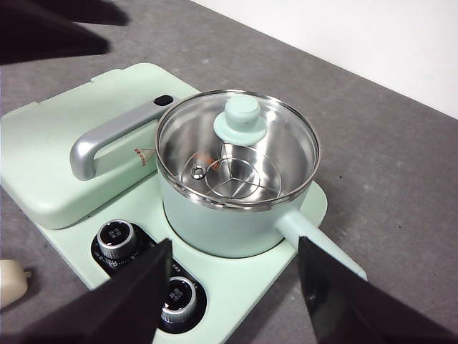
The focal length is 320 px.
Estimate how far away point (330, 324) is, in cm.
9.1
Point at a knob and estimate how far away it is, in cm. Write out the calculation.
Pixel: (117, 239)
Opposite edges: (110, 221), (124, 257)
Span in the image = √((124 − 110)² + (257 − 221)²) = 39 px
True span ≈ 3.7 cm
Depth = focal length × true span / span in the image = 320 × 3.7 / 39 = 30.4 cm
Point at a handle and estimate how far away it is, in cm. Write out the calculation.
Pixel: (109, 132)
Opposite edges: (72, 170), (148, 101)
Span in the image = √((148 − 72)² + (170 − 101)²) = 103 px
True span ≈ 10.8 cm
Depth = focal length × true span / span in the image = 320 × 10.8 / 103 = 33.6 cm
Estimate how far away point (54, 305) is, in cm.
33.0
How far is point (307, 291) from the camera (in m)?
0.109
